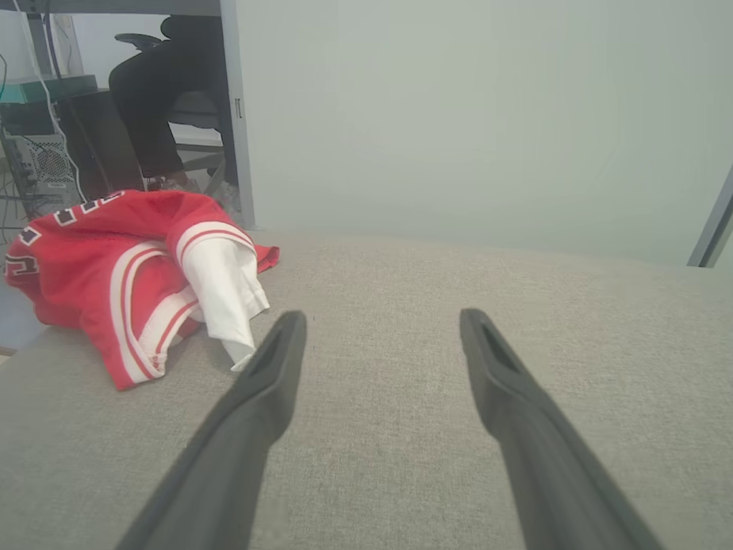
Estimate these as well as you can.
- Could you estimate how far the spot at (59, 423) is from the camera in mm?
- Around 255 mm.
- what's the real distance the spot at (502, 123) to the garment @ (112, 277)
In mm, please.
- Around 702 mm.
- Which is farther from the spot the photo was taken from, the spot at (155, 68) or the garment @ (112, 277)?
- The spot at (155, 68).
